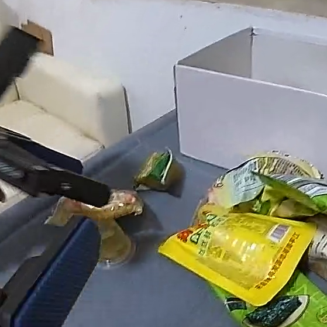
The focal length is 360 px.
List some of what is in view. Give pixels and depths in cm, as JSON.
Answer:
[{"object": "white cardboard box", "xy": [304, 113], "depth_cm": 32.1}]

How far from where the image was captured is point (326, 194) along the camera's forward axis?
8.67 inches

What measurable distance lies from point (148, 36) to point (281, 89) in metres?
0.569

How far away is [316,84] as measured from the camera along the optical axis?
49.2 centimetres

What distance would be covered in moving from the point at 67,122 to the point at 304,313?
3.230 ft

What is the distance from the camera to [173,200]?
0.387 metres

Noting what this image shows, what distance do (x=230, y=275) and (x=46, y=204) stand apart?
0.755 ft

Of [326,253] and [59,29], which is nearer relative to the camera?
[326,253]

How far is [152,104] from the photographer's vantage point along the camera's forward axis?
3.072ft

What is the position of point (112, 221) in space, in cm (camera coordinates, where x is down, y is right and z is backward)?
(5.2, -4.7, -32.0)

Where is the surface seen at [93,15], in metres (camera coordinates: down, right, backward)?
(-0.402, -0.210, -0.939)

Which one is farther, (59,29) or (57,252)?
(59,29)

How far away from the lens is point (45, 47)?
1.231m

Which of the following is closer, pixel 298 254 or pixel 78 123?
pixel 298 254

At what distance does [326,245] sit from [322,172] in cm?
11.9

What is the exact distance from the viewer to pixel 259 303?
236 mm

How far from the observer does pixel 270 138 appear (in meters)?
0.363

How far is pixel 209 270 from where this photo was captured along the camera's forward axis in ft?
0.917
